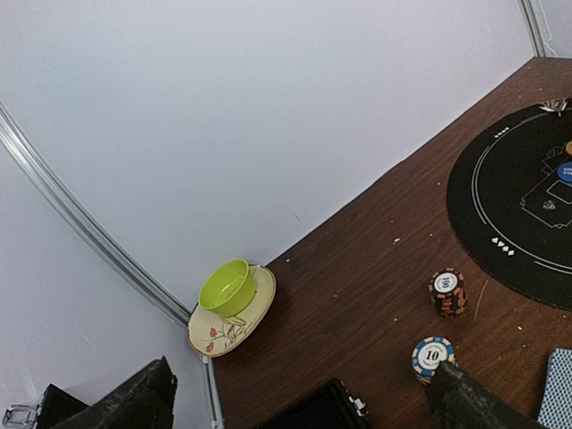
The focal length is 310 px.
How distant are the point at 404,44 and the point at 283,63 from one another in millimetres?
263

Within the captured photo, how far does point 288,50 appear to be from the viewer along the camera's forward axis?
0.50 metres

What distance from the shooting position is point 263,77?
50.5cm

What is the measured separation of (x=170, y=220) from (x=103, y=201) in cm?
13.4

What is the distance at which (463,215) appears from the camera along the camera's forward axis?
0.41 metres

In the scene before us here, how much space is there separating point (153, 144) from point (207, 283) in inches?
10.55

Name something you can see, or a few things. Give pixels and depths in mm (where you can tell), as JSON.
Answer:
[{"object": "flowered plate", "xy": [216, 334], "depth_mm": 512}, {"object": "green bowl", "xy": [228, 286]}]

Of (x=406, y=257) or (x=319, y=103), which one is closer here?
(x=406, y=257)

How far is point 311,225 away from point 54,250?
476 mm

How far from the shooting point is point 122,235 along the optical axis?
20.97 inches

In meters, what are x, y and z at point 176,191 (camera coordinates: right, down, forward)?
(-0.196, -0.042, 0.534)

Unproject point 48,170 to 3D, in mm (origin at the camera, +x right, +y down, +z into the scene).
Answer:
(-427, -80, 446)

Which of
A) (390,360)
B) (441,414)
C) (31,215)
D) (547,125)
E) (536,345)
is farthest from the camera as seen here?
(547,125)

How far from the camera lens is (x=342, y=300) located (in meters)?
0.43

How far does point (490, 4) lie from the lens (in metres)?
0.55

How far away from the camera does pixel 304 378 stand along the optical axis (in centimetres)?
36.1

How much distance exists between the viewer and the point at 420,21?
532mm

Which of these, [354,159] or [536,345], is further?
[354,159]
